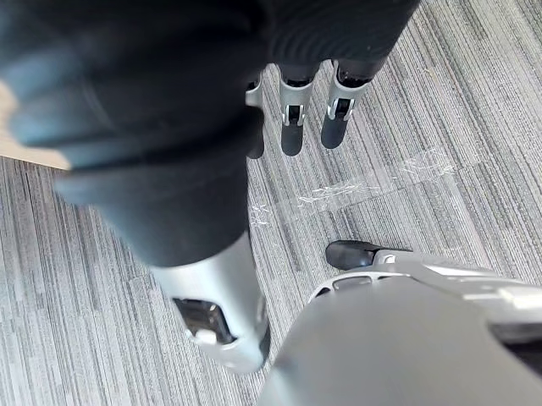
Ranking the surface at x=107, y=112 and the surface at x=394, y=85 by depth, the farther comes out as the surface at x=394, y=85.
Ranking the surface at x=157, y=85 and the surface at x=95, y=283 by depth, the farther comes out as the surface at x=95, y=283.
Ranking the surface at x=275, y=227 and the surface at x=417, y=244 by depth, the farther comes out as the surface at x=275, y=227.
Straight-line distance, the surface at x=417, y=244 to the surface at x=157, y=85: 59.7 cm.
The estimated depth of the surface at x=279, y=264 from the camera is 61.8 cm.
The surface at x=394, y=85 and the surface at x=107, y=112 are 66.1 cm apart.
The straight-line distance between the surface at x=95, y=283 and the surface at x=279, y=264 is 58.6 cm.
